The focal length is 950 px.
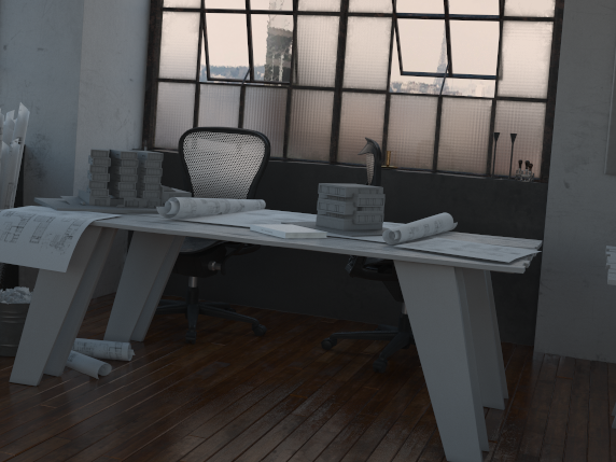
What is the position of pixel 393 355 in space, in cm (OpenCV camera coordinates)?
(43, 62, 484)

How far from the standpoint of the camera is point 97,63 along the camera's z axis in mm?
5441

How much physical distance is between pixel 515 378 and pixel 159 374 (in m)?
1.68

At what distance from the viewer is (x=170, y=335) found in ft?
16.1

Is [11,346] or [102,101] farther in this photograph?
[102,101]

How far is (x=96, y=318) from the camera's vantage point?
5.16 m

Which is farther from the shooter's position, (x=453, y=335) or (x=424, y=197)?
(x=424, y=197)

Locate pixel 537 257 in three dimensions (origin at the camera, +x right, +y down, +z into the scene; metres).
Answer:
(1.25, 0.14, 5.32)

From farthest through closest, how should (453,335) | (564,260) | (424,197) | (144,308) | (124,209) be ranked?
1. (424,197)
2. (564,260)
3. (144,308)
4. (124,209)
5. (453,335)

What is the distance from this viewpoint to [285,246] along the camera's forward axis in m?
3.40

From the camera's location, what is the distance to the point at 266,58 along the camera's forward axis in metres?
5.95

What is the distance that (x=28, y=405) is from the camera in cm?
356

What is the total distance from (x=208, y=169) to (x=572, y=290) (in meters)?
2.05

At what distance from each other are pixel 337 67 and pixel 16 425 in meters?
3.12

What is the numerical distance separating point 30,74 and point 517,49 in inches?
109

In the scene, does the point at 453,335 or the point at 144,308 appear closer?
the point at 453,335

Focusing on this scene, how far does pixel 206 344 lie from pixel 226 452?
1.56 metres

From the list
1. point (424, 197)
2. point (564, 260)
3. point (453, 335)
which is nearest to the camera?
point (453, 335)

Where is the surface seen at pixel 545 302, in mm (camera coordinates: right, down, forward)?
(1257, 375, 5172)

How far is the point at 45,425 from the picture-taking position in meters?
3.35

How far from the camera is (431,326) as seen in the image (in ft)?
10.9

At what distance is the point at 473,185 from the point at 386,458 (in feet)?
7.87

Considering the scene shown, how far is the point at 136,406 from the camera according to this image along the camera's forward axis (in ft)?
12.0
